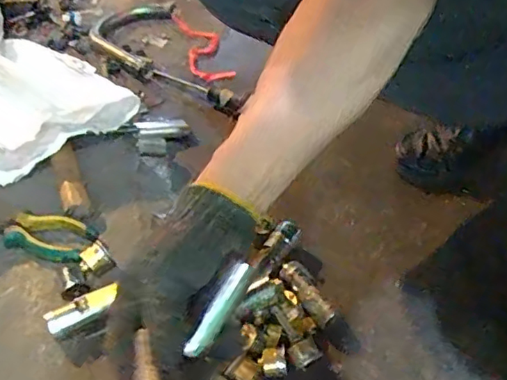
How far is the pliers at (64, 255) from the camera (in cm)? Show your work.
Edge pixels: (2, 230), (115, 265)
Real size across the view ≈ 12.4 cm
Size in pixels = √((115 − 2)² + (265 − 230)²) = 118 px
Focal length ≈ 530 px
Depth = focal length × real size ÷ size in pixels = 530 × 12.4 ÷ 118 = 55.7 cm
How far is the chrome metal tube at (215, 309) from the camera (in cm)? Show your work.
Edge pixels: (247, 262), (190, 358)
Real size across the view ≈ 8.0 cm
Size in pixels = √((247 − 190)² + (358 − 262)²) = 112 px
Depth = focal length × real size ÷ size in pixels = 530 × 8.0 ÷ 112 = 37.9 cm
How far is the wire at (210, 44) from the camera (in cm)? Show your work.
Edge pixels: (175, 13), (206, 82)
Real size across the view ≈ 12.3 cm
Size in pixels = √((206 − 175)² + (82 − 13)²) = 76 px
Depth = focal length × real size ÷ size in pixels = 530 × 12.3 ÷ 76 = 85.8 cm
